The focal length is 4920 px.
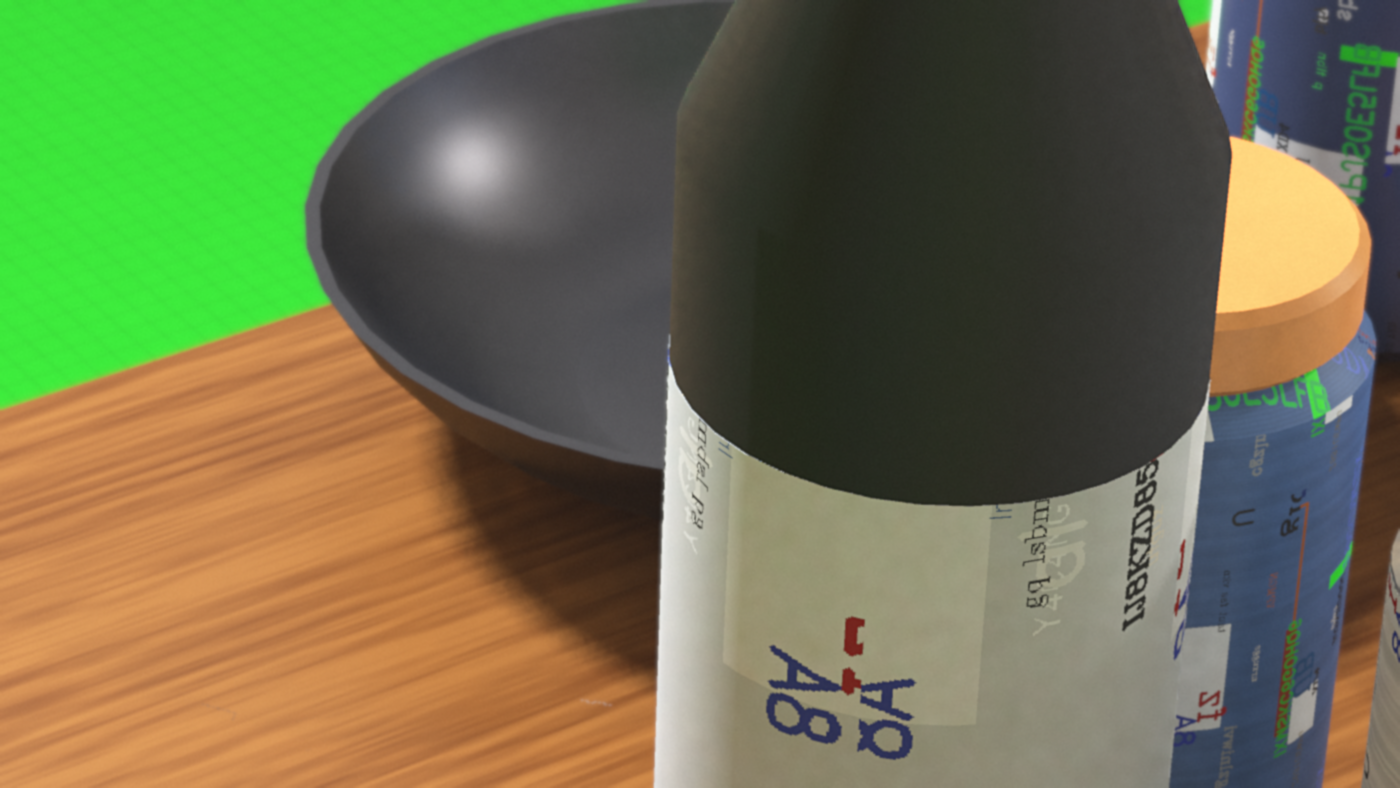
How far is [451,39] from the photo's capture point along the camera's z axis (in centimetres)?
278.4

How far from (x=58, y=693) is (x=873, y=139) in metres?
0.28

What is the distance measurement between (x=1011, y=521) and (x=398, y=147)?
1.100 ft

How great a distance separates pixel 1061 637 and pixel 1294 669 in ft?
0.38

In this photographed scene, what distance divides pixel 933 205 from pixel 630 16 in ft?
1.24

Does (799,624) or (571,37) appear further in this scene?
(571,37)

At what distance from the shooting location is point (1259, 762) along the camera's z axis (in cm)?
78.7

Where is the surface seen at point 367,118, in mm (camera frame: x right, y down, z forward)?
(-65, -54, 968)

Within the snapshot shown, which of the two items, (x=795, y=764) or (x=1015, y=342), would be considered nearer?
(x=1015, y=342)

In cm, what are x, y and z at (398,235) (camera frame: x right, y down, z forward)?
(-5.9, -3.1, 96.3)

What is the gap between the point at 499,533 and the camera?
36.18 inches

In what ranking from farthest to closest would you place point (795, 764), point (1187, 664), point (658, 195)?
1. point (658, 195)
2. point (1187, 664)
3. point (795, 764)

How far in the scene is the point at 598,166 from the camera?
3.291 feet

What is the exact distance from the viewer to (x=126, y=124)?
105.88 inches

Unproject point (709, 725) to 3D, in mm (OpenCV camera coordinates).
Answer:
(1, 47, 698)

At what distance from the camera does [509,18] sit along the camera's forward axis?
2.81 metres

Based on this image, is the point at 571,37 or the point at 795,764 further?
the point at 571,37

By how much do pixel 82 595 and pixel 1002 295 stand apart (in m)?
0.30

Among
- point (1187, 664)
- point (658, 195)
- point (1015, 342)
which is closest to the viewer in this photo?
point (1015, 342)

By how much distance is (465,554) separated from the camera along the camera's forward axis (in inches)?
35.94

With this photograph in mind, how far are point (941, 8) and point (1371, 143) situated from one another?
327 mm

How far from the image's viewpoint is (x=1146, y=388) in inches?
26.05

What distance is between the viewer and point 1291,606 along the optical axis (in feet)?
2.54
